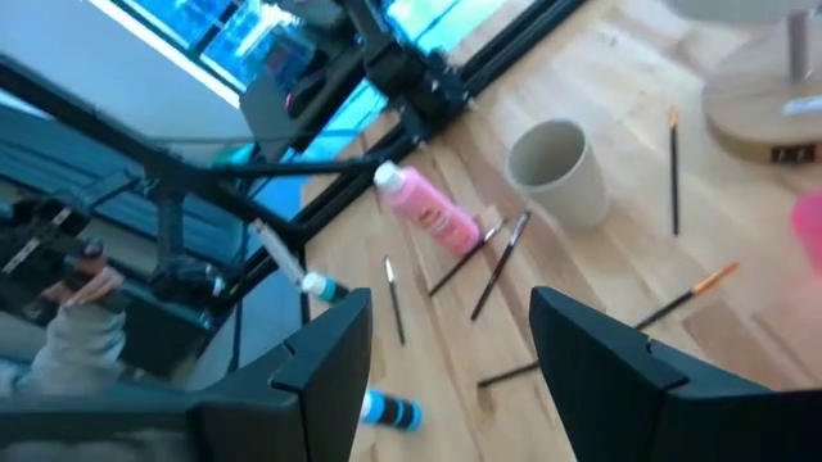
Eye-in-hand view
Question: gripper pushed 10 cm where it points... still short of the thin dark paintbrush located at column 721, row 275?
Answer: Yes

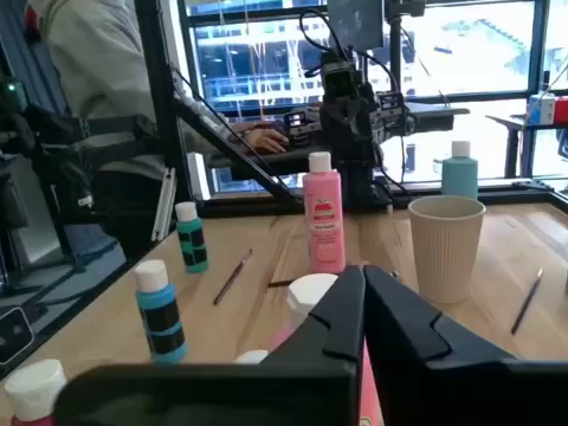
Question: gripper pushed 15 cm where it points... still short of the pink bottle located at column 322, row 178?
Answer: Yes

